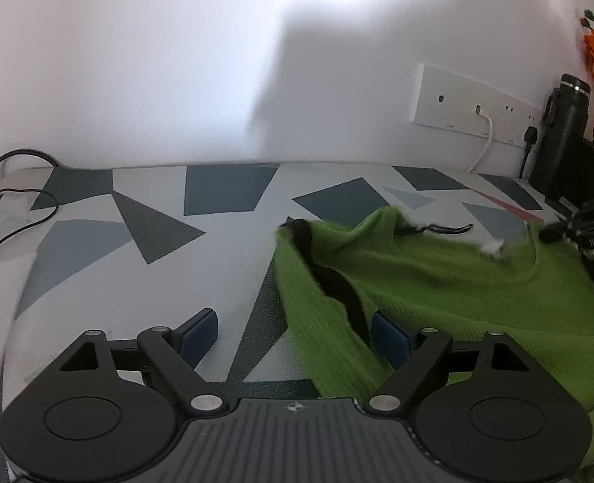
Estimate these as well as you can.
Tell me whether the surface at column 256, row 168 is closer to the camera than the surface at column 475, row 229.
(1) No
(2) Yes
1

So how far away from us is the surface at column 327, row 114 in this picture?
(1) 73.3 cm
(2) 35.4 cm
2

how far is it the surface at column 174, row 180 to the surface at column 475, row 229
(1) 32.6 cm
(2) 17.7 cm
1

Give the depth of the surface at column 160, row 125 relative to the camera.
(1) 71.2 cm
(2) 31.0 cm
(3) 47.0 cm
2

Compute the depth of the surface at column 503, row 214 in camera coordinates.
(1) 7.7 cm
(2) 15.9 cm
(3) 32.9 cm
3

